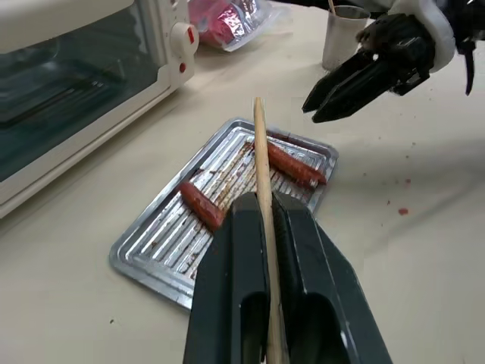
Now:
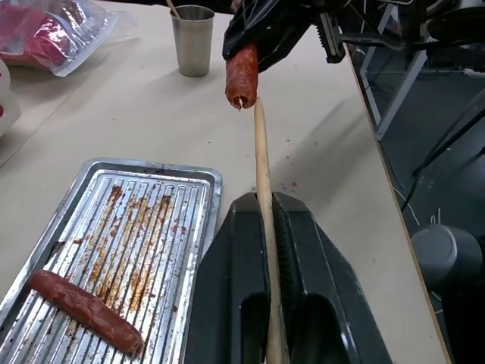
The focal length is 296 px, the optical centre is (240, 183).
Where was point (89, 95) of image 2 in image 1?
[242, 71]
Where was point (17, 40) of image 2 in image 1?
[204, 21]
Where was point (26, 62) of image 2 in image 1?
[206, 38]
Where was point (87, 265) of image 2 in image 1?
[216, 190]
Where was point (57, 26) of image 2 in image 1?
[235, 13]
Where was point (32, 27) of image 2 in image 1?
[217, 12]
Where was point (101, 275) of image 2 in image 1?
[225, 199]
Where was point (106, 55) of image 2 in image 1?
[262, 43]
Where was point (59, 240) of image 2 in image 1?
[200, 167]
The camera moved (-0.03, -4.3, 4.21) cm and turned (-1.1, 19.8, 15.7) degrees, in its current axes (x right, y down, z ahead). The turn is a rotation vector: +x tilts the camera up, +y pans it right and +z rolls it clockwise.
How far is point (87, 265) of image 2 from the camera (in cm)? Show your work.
Same point in image 1: (216, 190)
Lens distortion: small
Corrected for the turn = (216, 190) rotated by (1.1, -19.8, -15.7) degrees = (109, 206)
Disparity in y = 206 - 265 = -59 px
Pixels from centre = 206 - 183 = 23 px
Depth = (focal length * move down - pixels from centre * move ahead) / disparity = (296 * (-4.3) - 23 * 4.21) / (-59) = (-1272.8 - 96.83) / (-59) = -1369.63 / (-59) = 23.2 cm
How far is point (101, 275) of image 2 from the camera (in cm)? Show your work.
Same point in image 1: (225, 199)
Lens distortion: small
Corrected for the turn = (225, 199) rotated by (1.1, -19.8, -15.7) degrees = (122, 213)
Disparity in y = 213 - 275 = -62 px
Pixels from centre = 213 - 183 = 30 px
Depth = (focal length * move down - pixels from centre * move ahead) / disparity = (296 * (-4.3) - 30 * 4.21) / (-62) = (-1272.8 - 126.3) / (-62) = -1399.1 / (-62) = 22.6 cm
